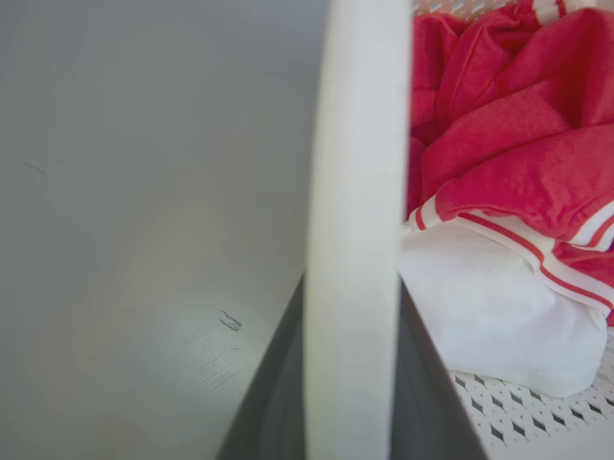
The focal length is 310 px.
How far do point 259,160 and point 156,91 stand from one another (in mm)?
100

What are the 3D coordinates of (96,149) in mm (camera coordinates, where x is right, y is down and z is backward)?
(-171, -66, -265)

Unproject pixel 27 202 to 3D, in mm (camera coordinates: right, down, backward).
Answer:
(-223, -22, -262)

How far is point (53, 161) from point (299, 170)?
19.7 centimetres

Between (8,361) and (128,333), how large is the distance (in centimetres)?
9.8

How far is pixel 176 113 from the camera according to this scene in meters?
0.27

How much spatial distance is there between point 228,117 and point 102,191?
12.1 centimetres

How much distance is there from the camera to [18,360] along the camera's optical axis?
0.28 m

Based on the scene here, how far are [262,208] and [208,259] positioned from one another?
6.7cm

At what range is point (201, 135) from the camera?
0.910 ft

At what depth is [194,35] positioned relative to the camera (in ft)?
0.87

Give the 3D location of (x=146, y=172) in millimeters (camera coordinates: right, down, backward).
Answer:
(-135, -49, -275)

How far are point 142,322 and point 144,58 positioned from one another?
22.7 cm

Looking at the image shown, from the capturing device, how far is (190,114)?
27.3cm

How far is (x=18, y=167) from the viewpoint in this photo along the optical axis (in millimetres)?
256

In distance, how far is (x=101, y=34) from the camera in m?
0.25

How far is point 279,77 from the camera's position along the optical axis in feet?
0.88

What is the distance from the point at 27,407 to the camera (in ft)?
0.93
